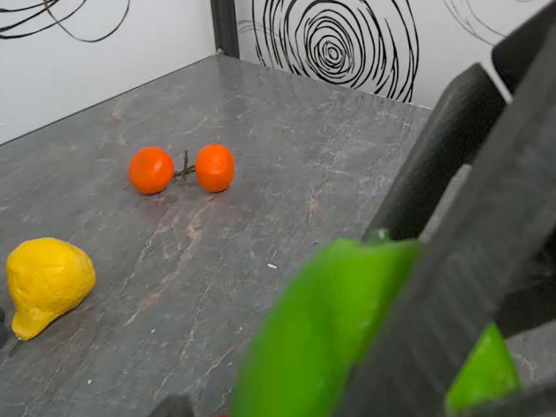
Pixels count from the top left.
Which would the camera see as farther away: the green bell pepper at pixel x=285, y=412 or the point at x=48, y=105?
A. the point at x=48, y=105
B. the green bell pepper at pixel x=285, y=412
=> A. the point at x=48, y=105
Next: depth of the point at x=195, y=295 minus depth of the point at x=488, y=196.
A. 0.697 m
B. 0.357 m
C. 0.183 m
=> B. 0.357 m
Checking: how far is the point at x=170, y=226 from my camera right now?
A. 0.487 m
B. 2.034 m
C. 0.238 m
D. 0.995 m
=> A. 0.487 m
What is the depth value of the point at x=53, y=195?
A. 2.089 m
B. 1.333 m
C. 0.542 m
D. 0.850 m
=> C. 0.542 m
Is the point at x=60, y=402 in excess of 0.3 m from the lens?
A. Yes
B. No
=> A. Yes
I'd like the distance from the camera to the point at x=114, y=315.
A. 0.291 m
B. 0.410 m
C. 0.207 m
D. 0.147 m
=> B. 0.410 m
